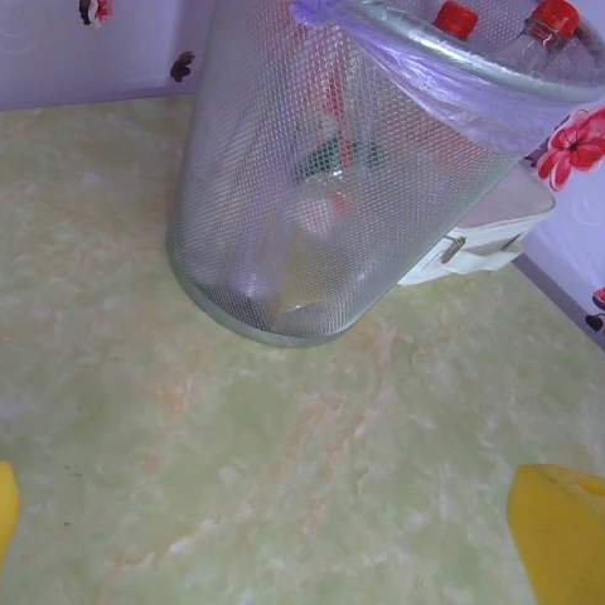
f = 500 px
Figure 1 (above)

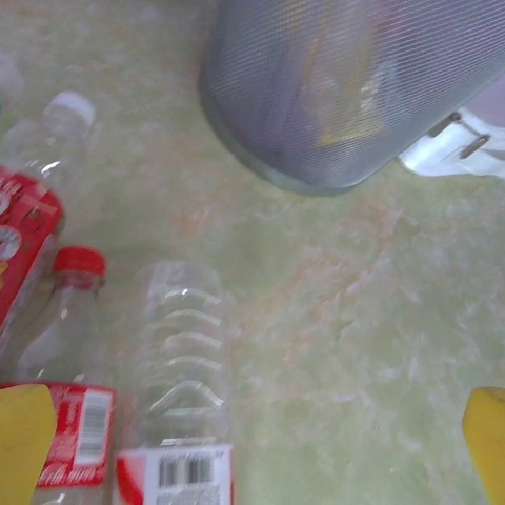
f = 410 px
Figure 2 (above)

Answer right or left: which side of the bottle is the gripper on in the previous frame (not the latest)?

left

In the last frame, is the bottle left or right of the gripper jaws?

left

